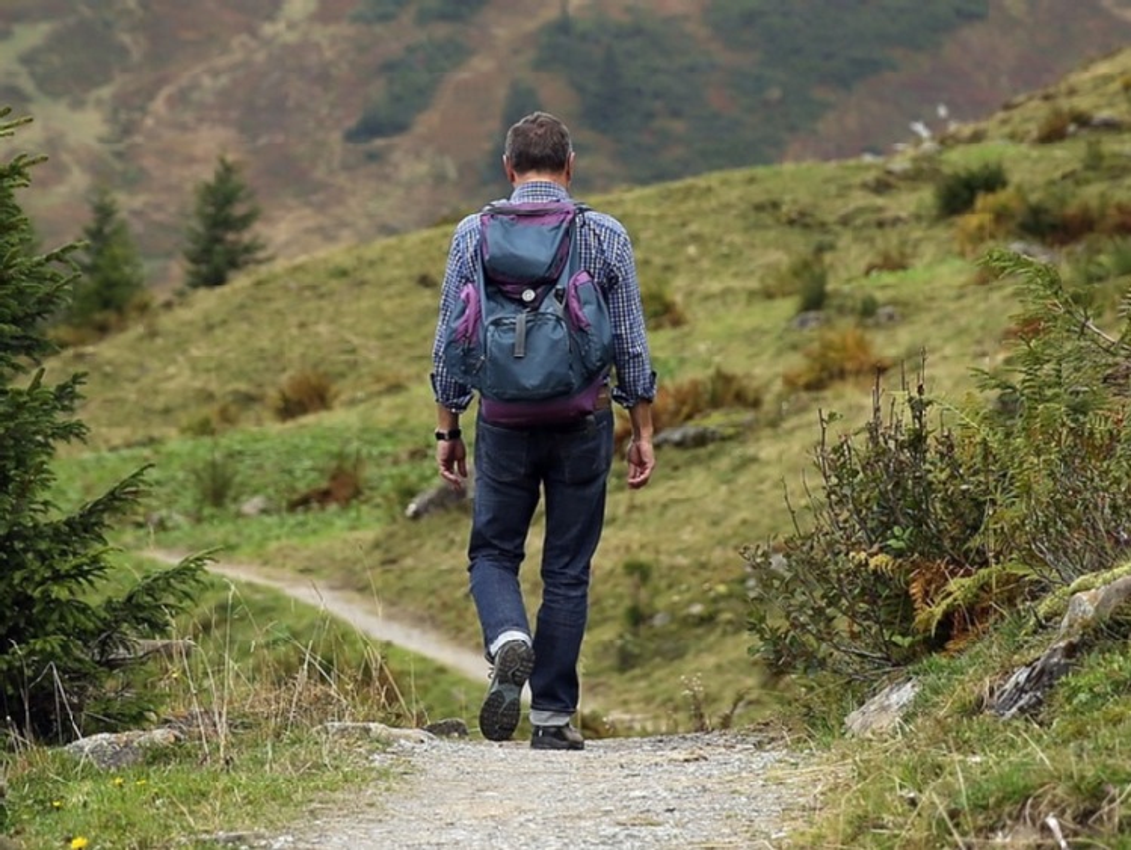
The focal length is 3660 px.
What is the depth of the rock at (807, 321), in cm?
3761.6
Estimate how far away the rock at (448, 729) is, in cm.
1477.9
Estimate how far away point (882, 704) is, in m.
12.016
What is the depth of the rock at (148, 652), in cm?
1409.5
